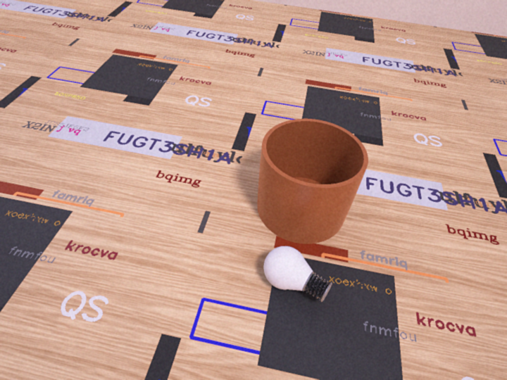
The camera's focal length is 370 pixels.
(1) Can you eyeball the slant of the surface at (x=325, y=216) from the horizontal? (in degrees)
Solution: 89°
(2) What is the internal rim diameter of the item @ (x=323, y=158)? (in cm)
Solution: 8 cm
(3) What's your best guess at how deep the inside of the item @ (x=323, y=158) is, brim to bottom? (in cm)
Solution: 7 cm
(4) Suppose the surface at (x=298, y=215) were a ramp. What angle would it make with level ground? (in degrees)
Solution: 88°
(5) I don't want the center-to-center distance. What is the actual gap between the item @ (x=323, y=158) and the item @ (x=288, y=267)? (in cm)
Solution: 2 cm
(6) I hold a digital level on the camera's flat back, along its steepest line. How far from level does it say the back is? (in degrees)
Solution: 44°
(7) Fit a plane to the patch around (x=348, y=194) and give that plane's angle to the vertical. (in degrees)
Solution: 1°
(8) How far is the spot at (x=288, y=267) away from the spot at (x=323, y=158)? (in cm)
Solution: 13 cm
